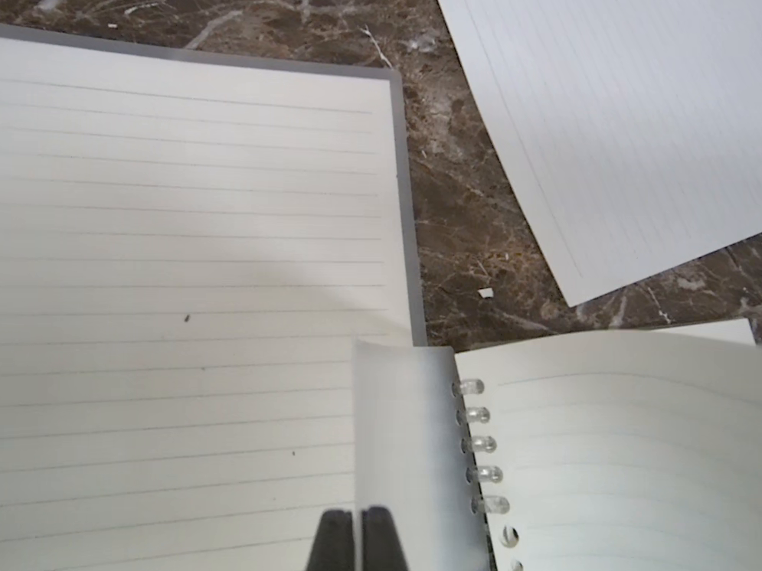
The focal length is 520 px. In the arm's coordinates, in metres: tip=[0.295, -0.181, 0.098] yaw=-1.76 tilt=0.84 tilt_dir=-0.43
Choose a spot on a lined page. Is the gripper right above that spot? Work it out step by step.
Lined page: at (671, 115)
Spot straight below the gripper: (287, 494)
Offset right in the image ~ 0.196 m
Offset up in the image ~ 0.167 m
Image right, in the arm's axes = (cos(yaw), sin(yaw)) = (cos(-1.76), sin(-1.76)) = (-0.188, -0.982)
Image up, in the arm's axes = (-sin(yaw), cos(yaw)) = (0.982, -0.188)
Move = offset right * image right + offset up * image up = 0.196 * (-0.188, -0.982) + 0.167 * (0.982, -0.188) = (0.127, -0.224) m
Goal = tip + move = (0.295, -0.181) + (0.127, -0.224) = (0.422, -0.405) m
Length of the move = sqrt(0.127**2 + (-0.224)**2) = 0.257 m
Lined up (within 0.02 m)? 0.257 >= 0.02, so no
